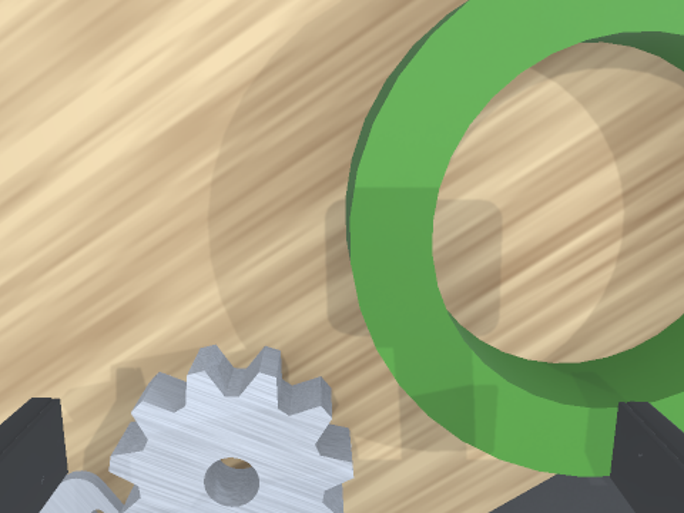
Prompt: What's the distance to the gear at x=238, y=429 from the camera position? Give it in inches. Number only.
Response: 5.7

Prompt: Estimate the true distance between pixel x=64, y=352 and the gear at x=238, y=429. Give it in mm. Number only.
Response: 49

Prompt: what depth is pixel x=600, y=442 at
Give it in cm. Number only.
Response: 14.0

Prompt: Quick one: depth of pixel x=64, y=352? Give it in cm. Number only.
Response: 15.7

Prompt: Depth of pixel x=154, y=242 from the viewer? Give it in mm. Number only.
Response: 151

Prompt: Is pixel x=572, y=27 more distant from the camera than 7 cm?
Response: yep

